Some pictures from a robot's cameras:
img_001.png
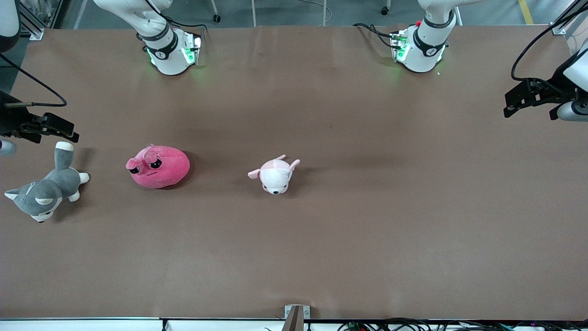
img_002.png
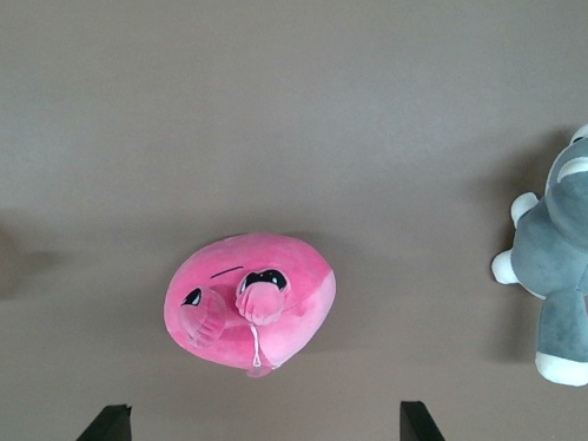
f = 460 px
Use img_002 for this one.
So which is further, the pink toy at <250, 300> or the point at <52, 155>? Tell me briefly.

My answer is the point at <52, 155>.

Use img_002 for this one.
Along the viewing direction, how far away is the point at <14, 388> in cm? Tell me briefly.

About 61.4 cm from the camera.

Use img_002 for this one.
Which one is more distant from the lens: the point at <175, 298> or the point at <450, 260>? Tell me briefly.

The point at <450, 260> is more distant.

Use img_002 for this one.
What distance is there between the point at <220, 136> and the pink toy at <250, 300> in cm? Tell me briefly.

About 24.7 cm, straight-line.

